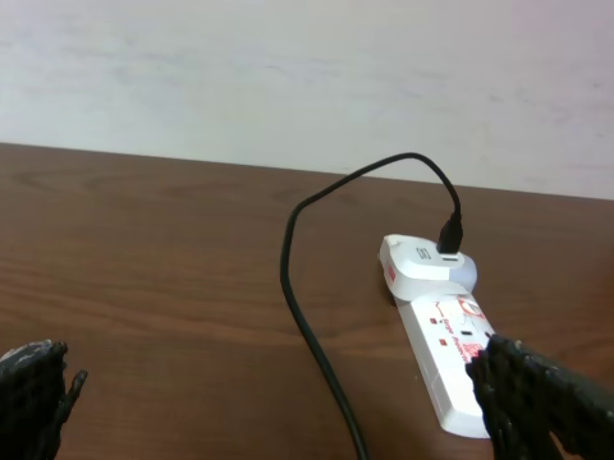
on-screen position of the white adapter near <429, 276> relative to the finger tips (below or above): Above.
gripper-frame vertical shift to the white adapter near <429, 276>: 0.10 meters down.
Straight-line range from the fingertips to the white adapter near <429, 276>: 0.27 meters.
